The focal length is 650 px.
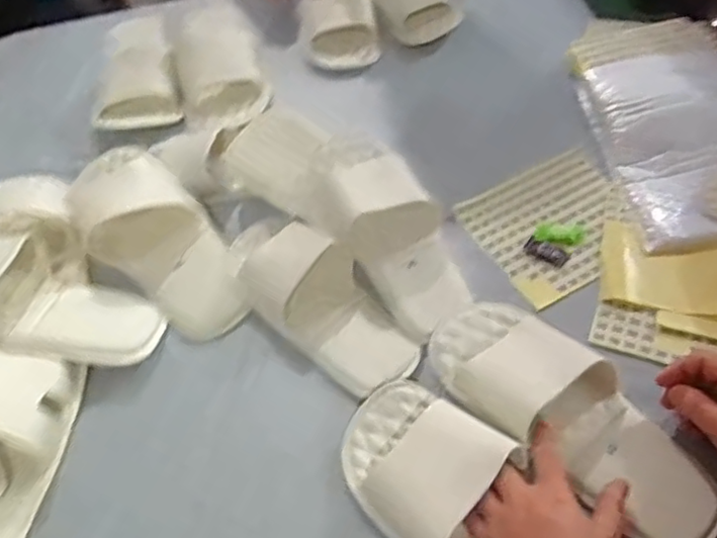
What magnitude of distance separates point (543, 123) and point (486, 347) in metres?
0.397

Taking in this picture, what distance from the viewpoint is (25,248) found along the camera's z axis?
68.8 cm

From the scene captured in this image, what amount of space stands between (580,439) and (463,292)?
18.1cm

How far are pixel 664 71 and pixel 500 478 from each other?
551 millimetres

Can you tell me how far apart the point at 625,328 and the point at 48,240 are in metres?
0.586

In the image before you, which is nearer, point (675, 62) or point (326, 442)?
point (326, 442)

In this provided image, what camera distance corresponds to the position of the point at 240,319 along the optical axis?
645 mm

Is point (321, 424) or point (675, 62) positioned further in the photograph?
point (675, 62)

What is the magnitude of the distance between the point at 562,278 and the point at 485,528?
0.272m

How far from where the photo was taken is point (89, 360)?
62.7 centimetres

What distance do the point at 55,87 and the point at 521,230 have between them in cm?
72.0

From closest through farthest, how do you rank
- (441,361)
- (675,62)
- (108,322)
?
(441,361) < (108,322) < (675,62)

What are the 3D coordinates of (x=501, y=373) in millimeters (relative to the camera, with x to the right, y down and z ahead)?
(125, 91, 561)

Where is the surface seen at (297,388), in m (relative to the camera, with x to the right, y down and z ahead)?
(-0.053, 0.107, 0.589)

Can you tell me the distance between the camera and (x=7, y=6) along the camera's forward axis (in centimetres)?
126.4

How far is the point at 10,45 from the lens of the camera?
976 mm

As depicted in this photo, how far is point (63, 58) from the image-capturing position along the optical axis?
0.985 meters

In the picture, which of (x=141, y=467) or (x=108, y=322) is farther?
(x=108, y=322)

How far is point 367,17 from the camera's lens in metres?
0.878

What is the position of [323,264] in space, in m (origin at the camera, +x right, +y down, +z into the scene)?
(-0.034, -0.004, 0.644)

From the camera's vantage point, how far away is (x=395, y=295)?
0.625 m

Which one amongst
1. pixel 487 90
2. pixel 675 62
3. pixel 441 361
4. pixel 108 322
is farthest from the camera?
pixel 487 90

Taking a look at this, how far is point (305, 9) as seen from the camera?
0.919 metres
